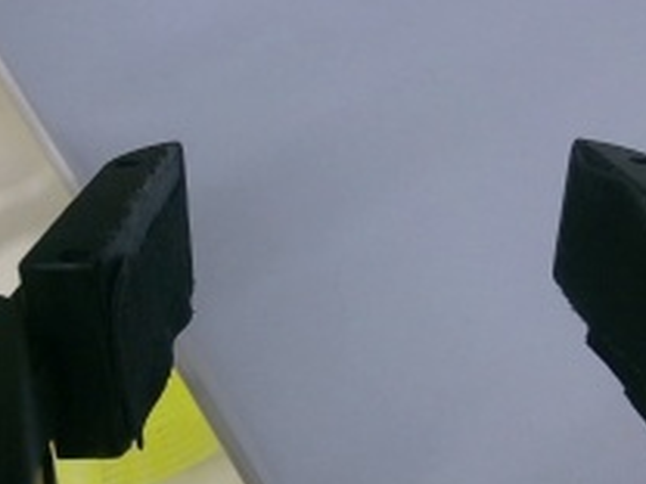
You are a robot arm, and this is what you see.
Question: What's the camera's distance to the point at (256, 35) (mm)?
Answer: 287 millimetres

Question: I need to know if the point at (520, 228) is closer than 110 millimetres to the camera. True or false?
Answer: False

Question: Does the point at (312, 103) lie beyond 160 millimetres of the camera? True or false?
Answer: True

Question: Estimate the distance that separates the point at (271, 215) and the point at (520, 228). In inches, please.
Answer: 4.1 inches

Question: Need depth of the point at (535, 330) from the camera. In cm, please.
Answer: 27.2 centimetres

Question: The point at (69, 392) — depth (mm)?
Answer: 78 millimetres

